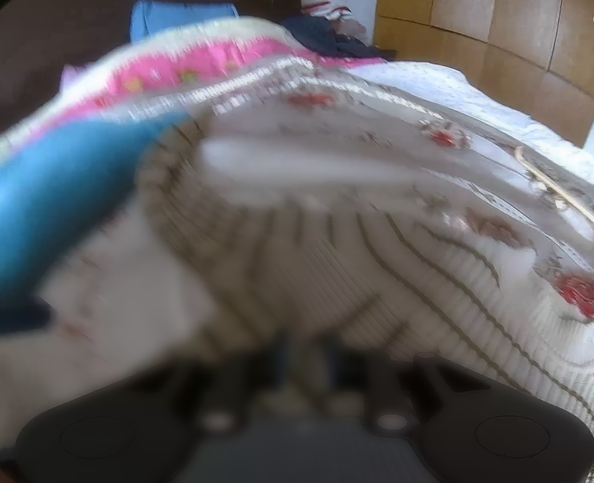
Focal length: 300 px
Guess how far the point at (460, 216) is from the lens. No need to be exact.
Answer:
~11 inches
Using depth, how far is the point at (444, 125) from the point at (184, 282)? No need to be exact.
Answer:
~20 inches
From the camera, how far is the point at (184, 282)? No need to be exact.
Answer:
~9 inches
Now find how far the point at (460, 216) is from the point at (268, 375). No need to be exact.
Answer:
~11 inches
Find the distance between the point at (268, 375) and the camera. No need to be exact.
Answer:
~3 inches
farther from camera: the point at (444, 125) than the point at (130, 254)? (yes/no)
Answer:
yes
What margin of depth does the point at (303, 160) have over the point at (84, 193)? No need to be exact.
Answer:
~3 inches
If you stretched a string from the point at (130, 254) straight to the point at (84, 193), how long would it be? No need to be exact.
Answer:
~4 inches
